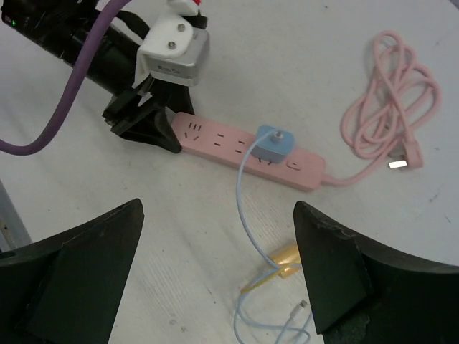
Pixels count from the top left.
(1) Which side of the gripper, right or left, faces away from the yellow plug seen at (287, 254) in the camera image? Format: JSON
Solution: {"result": "left"}
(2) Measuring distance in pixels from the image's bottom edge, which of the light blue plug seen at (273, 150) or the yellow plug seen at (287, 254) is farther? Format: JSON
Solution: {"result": "the light blue plug"}
